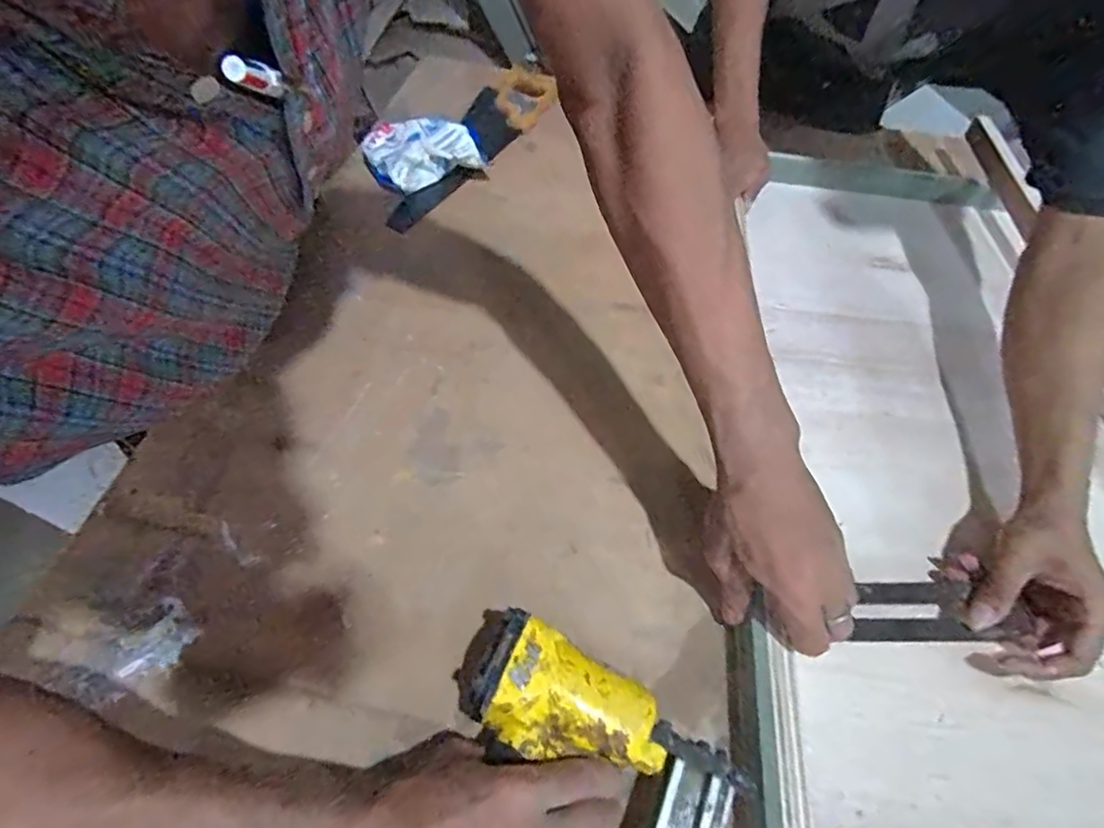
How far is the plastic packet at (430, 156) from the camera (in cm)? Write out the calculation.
Endpoints: (368, 168), (470, 133)
True span ≈ 13.6 cm
Span in pixels = √((470 - 368)² + (168 - 133)²) = 108 px
Focal length ≈ 600 px
Distance = focal length · true span / span in pixels = 600 · 13.6 / 108 = 75.6 cm
